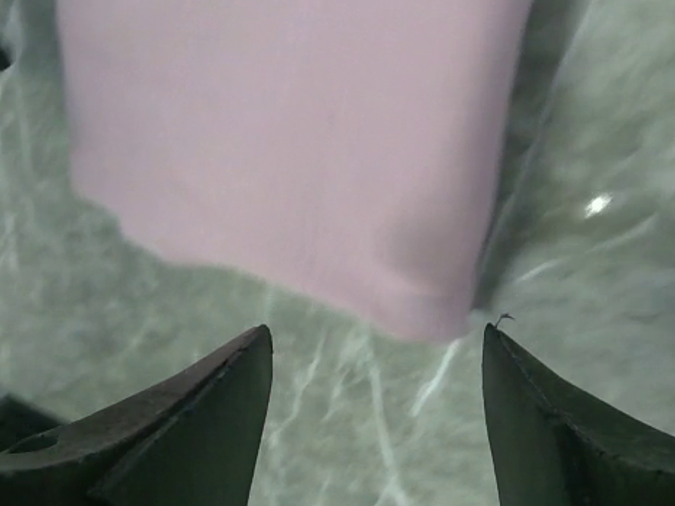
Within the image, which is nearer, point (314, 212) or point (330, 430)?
point (314, 212)

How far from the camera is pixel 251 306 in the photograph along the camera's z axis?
0.858ft

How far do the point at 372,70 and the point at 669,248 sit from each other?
0.312 ft

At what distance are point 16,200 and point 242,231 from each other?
0.713 feet

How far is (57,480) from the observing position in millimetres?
59

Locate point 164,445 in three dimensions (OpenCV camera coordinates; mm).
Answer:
(-25, 28, 84)

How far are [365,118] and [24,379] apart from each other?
1.300 feet

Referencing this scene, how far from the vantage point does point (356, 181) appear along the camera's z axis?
17.3 centimetres

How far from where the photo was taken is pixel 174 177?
214 millimetres

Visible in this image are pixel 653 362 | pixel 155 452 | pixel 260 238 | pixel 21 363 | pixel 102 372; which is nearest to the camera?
pixel 155 452

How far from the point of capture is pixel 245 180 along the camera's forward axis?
7.72 inches

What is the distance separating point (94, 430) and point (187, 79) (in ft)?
0.461

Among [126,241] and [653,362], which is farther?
[126,241]

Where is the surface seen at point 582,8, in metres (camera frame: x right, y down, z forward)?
(0.063, -0.063, 0.143)

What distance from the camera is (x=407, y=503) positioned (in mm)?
245

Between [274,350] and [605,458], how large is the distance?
208 mm

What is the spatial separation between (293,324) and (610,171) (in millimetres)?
145

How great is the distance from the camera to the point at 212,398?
104mm

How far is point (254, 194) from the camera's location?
0.643 feet

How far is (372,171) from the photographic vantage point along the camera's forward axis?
0.169 meters

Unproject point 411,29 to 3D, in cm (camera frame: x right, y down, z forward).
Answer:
(1.9, -5.8, 14.9)

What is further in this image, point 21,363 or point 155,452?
point 21,363

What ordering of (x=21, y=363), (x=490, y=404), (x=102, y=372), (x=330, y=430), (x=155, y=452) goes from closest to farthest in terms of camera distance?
(x=155, y=452) → (x=490, y=404) → (x=330, y=430) → (x=102, y=372) → (x=21, y=363)
